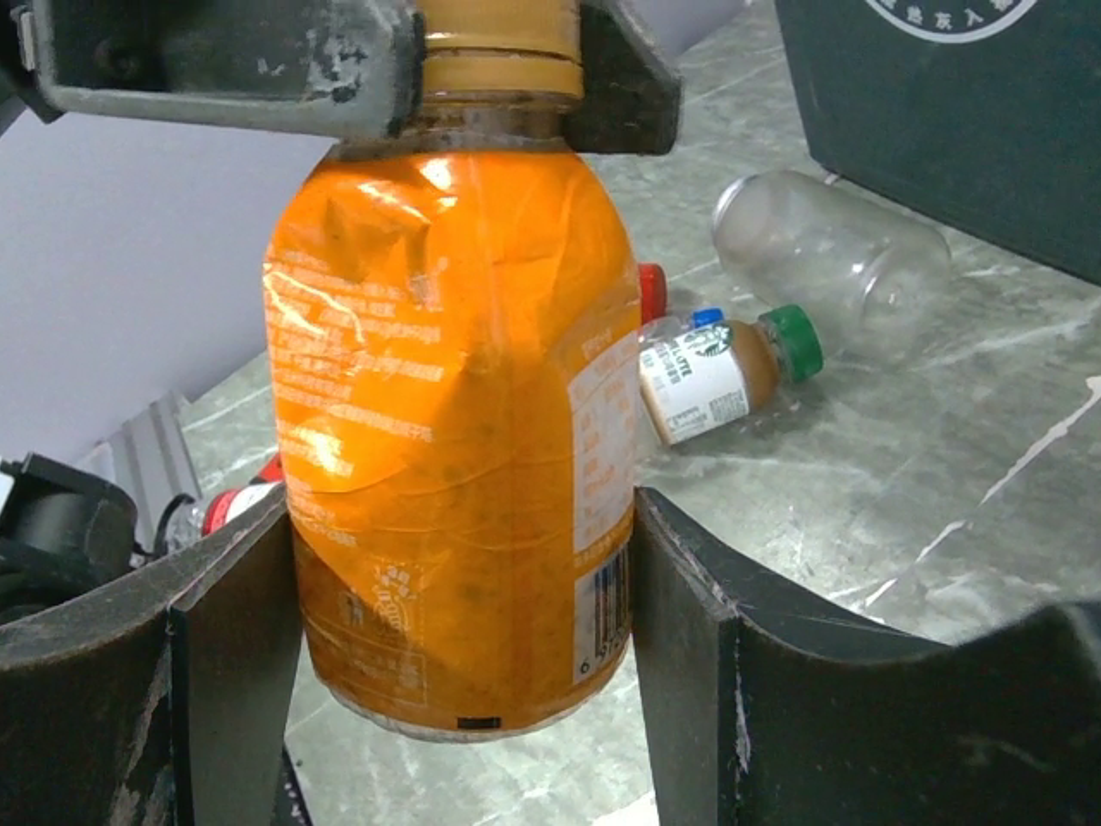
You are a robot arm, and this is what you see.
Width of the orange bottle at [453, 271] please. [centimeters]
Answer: I'd put it at 5.4 centimeters.
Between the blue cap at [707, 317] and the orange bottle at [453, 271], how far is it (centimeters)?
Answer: approx 35.7 centimeters
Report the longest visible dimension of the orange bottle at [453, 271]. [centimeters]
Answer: I'd put the orange bottle at [453, 271] at 9.5 centimeters.
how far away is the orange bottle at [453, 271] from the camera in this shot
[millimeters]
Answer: Close to 95 millimeters.
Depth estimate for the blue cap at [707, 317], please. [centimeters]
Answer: It's 42.8 centimeters away.
